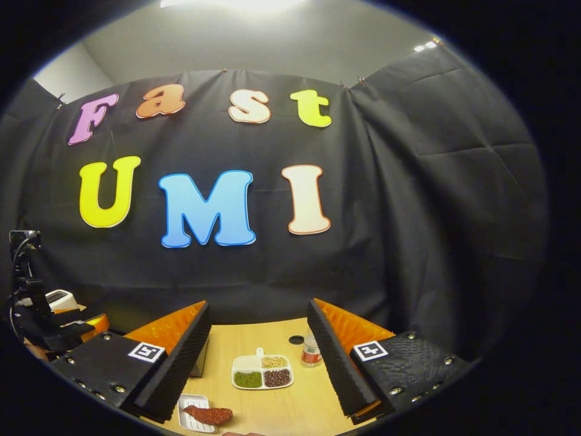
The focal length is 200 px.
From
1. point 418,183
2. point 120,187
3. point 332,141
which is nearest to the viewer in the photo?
point 120,187

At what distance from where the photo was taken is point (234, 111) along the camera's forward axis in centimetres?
67.6

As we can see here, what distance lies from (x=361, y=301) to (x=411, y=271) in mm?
263

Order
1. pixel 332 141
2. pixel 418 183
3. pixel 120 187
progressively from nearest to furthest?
pixel 120 187 → pixel 418 183 → pixel 332 141

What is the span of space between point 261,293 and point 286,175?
499mm

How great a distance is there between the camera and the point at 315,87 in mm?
851

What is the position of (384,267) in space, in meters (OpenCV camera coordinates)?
(0.437, 0.247, 0.795)

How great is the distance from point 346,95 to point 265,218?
96.6cm

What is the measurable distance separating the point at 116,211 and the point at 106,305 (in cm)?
45.7

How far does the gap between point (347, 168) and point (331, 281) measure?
54.9 cm

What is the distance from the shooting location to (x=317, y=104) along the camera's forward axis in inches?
32.71

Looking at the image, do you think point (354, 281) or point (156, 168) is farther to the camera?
point (354, 281)

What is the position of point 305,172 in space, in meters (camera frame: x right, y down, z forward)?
(0.065, -0.203, 0.749)

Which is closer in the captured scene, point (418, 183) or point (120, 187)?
point (120, 187)

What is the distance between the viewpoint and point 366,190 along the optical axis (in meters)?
0.826

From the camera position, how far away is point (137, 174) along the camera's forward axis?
0.525 m

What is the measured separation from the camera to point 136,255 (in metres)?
0.521

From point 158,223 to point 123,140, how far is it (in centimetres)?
42.8

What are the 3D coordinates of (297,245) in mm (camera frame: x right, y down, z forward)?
(27, 113, 706)

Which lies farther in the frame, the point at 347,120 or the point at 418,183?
the point at 347,120

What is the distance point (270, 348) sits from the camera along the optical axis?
0.443m

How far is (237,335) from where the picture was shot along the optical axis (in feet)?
1.632

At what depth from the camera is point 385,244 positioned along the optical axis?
2.552ft
